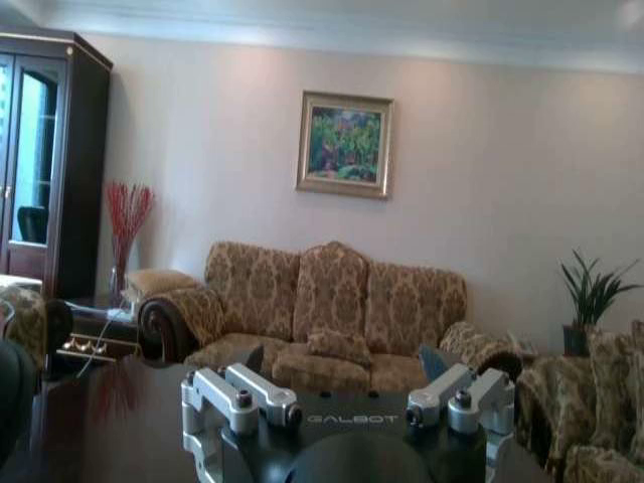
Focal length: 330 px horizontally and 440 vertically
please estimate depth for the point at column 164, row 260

2922 mm

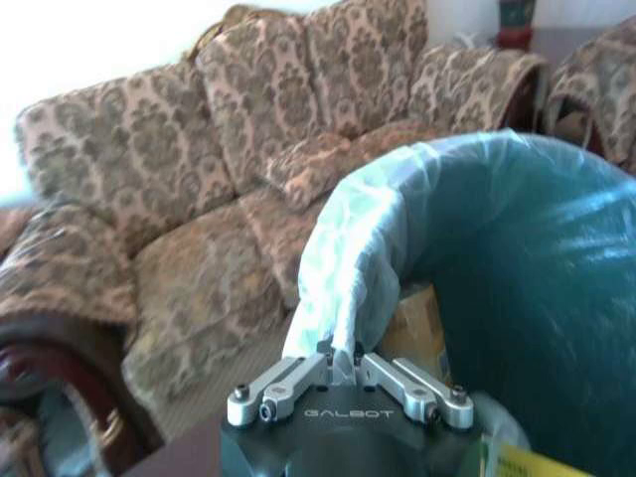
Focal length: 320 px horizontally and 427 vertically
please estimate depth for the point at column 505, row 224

277 mm

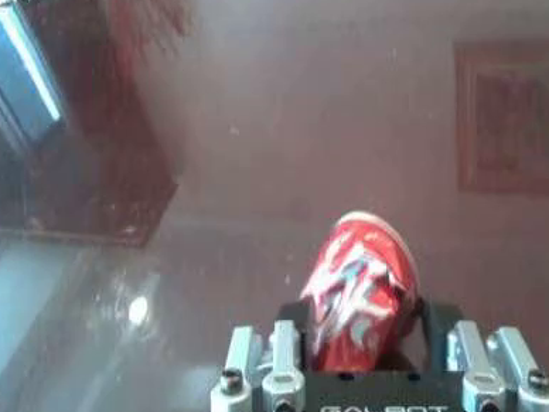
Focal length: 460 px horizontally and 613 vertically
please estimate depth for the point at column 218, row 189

374 mm

